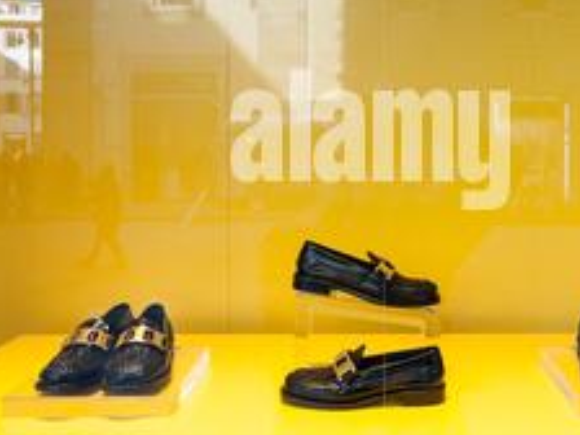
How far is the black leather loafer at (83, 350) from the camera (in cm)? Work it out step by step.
Opposite edges: (128, 303), (51, 396)
Real span ≈ 19.5 cm
Span in the image = √((128 - 51)² + (396 - 303)²) = 121 px
Focal length ≈ 930 px
Distance = focal length · real span / span in the image = 930 · 19.5 / 121 = 149.9 cm
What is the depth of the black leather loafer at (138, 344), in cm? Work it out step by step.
Opposite edges: (149, 304), (149, 396)
Real span ≈ 15.0 cm
Span in the image = 396 - 304 = 92 px
Distance = focal length · real span / span in the image = 930 · 15.0 / 92 = 151.6 cm
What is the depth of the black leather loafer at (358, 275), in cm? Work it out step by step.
Opposite edges: (295, 264), (440, 292)
Real span ≈ 28.6 cm
Span in the image = √((440 - 295)² + (292 - 264)²) = 148 px
Distance = focal length · real span / span in the image = 930 · 28.6 / 148 = 179.7 cm
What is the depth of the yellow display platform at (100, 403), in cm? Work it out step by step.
Opposite edges: (2, 414), (209, 357)
Real span ≈ 33.5 cm
Span in the image = √((209 - 2)² + (414 - 357)²) = 215 px
Distance = focal length · real span / span in the image = 930 · 33.5 / 215 = 144.9 cm
